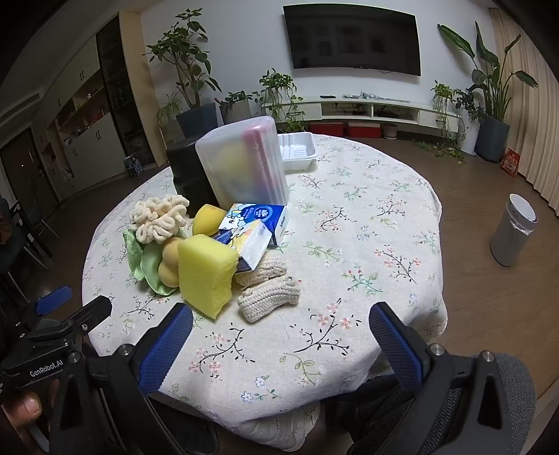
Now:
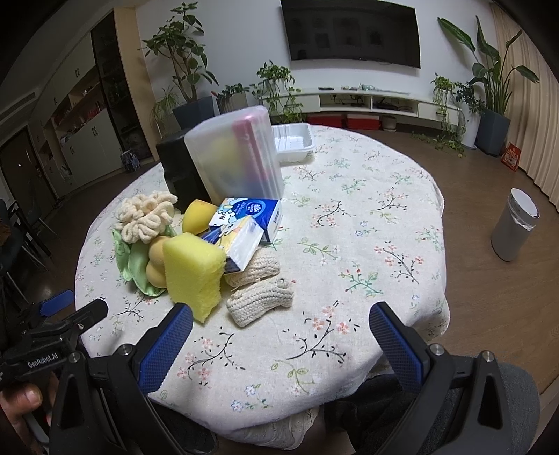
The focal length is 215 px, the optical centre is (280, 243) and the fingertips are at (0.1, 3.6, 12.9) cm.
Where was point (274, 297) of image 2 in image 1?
[282, 294]
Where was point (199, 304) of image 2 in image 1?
[212, 301]
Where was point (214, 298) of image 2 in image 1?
[226, 295]
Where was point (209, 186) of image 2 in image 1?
[219, 192]
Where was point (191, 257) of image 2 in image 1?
[206, 256]
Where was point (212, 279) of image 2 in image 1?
[225, 277]
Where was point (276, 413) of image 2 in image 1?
[284, 404]
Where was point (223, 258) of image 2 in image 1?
[236, 258]
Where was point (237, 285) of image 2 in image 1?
[247, 284]
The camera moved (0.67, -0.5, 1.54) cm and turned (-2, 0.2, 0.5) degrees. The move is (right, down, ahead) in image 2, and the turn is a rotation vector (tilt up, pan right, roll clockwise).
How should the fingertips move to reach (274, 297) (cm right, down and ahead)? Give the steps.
Match in image 1: (282, 294)
Lens distortion: small
Corrected for the turn = (282, 294) rotated by (2, -0.2, -0.5) degrees = (282, 286)
Parallax in y = 286 - 297 = -11 px
Pixels from centre = 286 - 243 = 43 px
Depth = (focal length * move down - pixels from centre * move ahead) / parallax = (215 * (-0.5) - 43 * 1.54) / (-11) = (-107.5 - 66.22) / (-11) = -173.72 / (-11) = 15.8 cm
Right of the camera = (x - centre x) * depth / focal length = (274 - 280) * 15.8 / 215 = -0.4 cm
Down from the camera = (y - centre y) * depth / focal length = (297 - 243) * 15.8 / 215 = 4.0 cm
Offset = (right, down, depth) - fingertips = (-0.4, 4.0, 15.8) - (0.1, 3.6, 12.9) = (-0.5, 0.4, 2.9) cm
Between the fingers? no
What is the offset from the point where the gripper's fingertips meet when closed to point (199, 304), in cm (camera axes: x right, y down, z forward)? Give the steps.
Match in image 1: (212, 301)
Lens distortion: too large to triangulate
Depth ~ 15.8 cm
Right of the camera ~ -6.4 cm
Down from the camera ~ 4.9 cm
Offset = (right, down, depth) - fingertips = (-6.4, 4.9, 15.8) - (0.1, 3.6, 12.9) = (-6.5, 1.3, 2.9) cm
Between the fingers? no
